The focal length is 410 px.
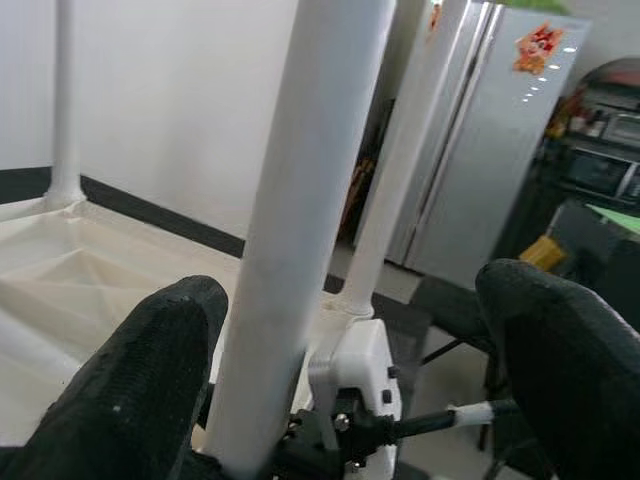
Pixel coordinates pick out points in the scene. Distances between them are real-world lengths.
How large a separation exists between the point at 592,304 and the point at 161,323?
7.6 cm

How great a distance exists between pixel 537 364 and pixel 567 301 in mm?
13

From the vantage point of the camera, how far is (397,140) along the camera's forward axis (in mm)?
528

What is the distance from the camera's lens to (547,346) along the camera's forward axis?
7.1cm

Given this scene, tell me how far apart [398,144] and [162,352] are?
496 mm

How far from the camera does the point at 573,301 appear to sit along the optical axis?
7.1 cm

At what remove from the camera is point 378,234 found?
56.7 cm

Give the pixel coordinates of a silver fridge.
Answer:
[490, 130]

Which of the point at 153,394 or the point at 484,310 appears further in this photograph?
the point at 484,310

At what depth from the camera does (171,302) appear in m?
0.08

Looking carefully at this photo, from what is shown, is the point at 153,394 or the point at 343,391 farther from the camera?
the point at 343,391

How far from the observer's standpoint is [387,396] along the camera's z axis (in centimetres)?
21.4

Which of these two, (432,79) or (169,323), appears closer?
(169,323)

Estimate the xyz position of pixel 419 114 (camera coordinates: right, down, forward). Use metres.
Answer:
(0.121, -0.157, 0.511)

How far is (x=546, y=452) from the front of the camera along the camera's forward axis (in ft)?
0.23

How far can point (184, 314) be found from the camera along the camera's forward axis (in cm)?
7.8

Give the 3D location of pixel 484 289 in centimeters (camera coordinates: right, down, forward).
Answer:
(3.7, 1.2, 9.5)

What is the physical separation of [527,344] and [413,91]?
1.591ft
